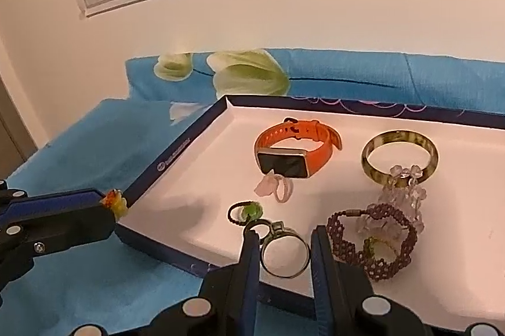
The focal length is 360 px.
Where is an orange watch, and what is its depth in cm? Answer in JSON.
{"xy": [291, 163], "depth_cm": 27.5}
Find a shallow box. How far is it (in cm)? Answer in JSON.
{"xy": [478, 255], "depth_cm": 18.9}
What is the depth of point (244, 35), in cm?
43.0
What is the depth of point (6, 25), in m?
0.837
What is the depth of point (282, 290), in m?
0.175
